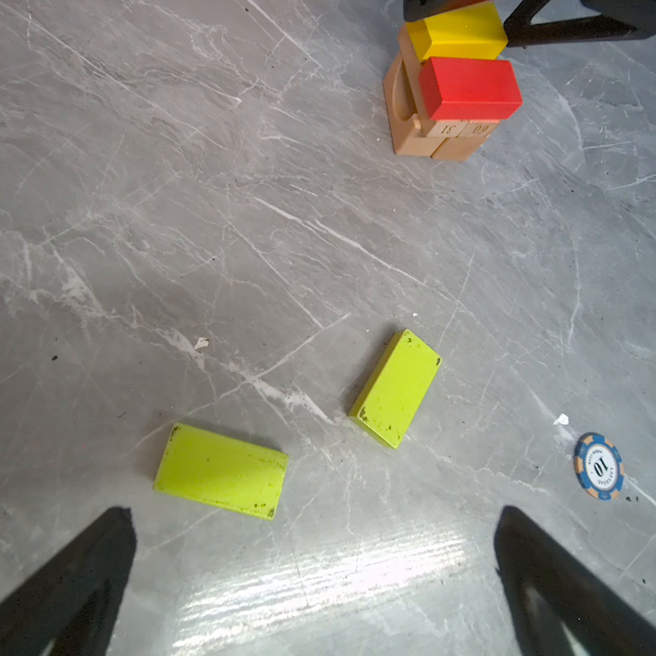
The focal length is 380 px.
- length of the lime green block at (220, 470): 6.0 cm
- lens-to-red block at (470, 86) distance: 22.5 cm
